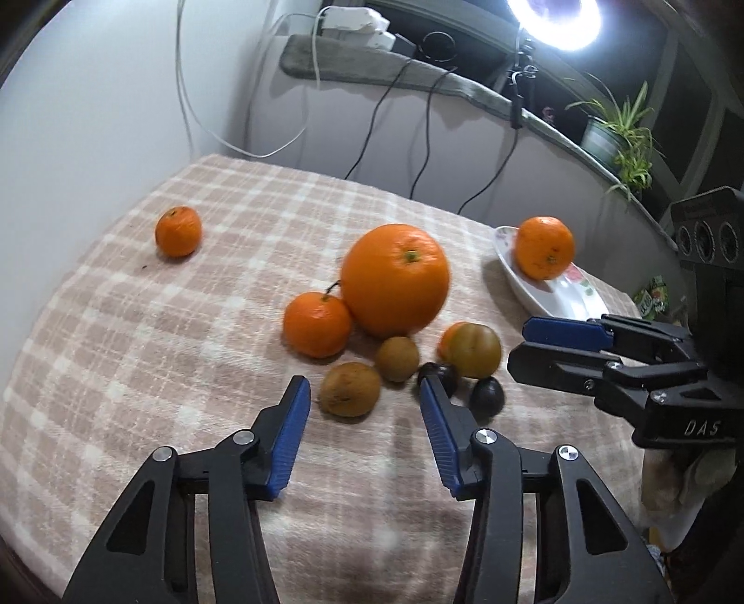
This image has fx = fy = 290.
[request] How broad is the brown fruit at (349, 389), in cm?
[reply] 2.8 cm.
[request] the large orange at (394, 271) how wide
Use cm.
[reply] 5.8 cm.
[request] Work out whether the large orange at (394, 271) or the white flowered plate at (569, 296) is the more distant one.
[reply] The white flowered plate.
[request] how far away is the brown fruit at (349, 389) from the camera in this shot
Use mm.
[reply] 128 mm.
